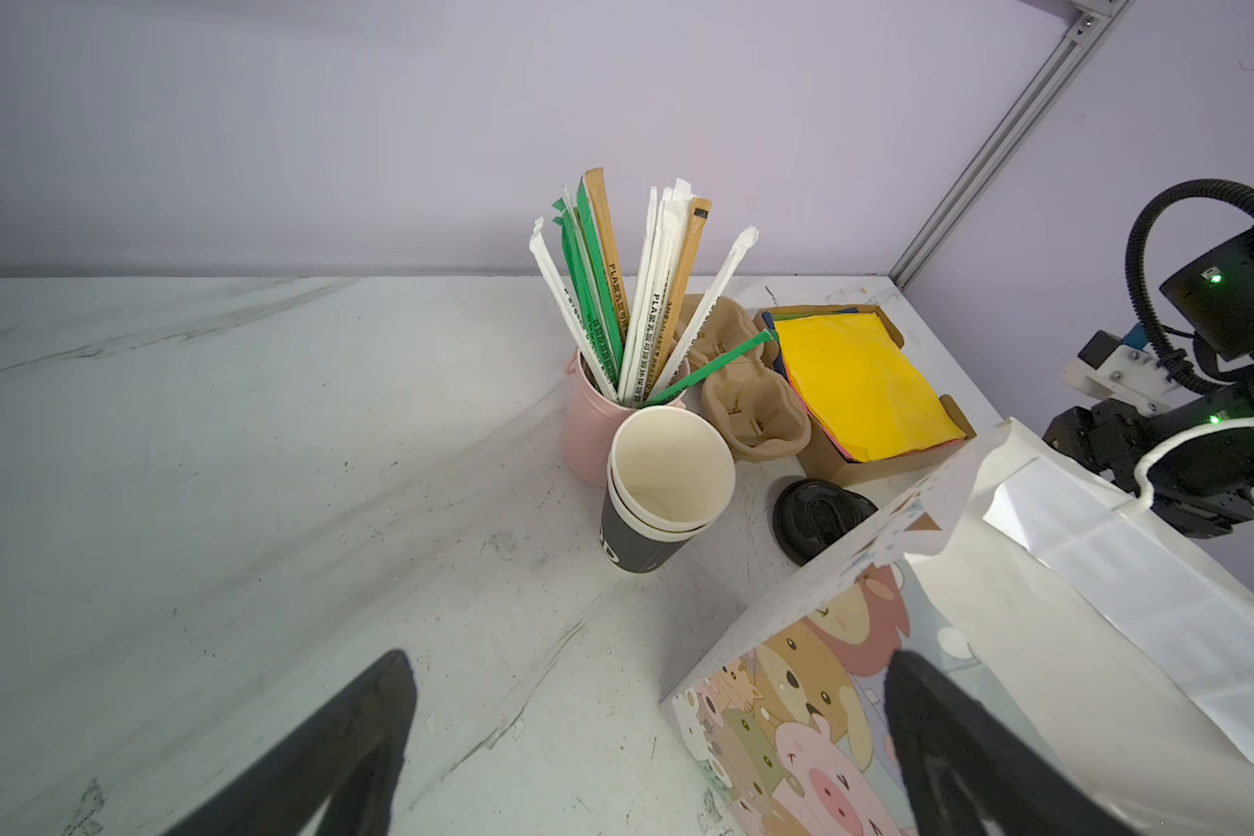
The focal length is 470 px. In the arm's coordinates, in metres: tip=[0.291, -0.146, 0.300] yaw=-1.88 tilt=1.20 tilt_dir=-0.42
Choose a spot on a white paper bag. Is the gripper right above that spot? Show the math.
White paper bag: pixel (1085, 615)
Spot straight below the gripper: (542, 796)
Offset right in the picture ≈ 0.228 m
Offset up in the picture ≈ 0.053 m
Picture right, in the arm's axes = (cos(yaw), sin(yaw)) = (cos(-1.88), sin(-1.88)) = (-0.304, -0.953)
Picture up, in the arm's axes = (-sin(yaw), cos(yaw)) = (0.953, -0.304)
Move = offset right × picture right + offset up × picture up = 0.228 × (-0.304, -0.953) + 0.053 × (0.953, -0.304) = (-0.019, -0.233) m
Target = tip + move = (0.291, -0.146) + (-0.019, -0.233) = (0.272, -0.379) m
Distance to move = √((-0.019)² + (-0.233)²) = 0.234 m
Lined up (within 0.02 m)? 0.234 ≥ 0.02, so no
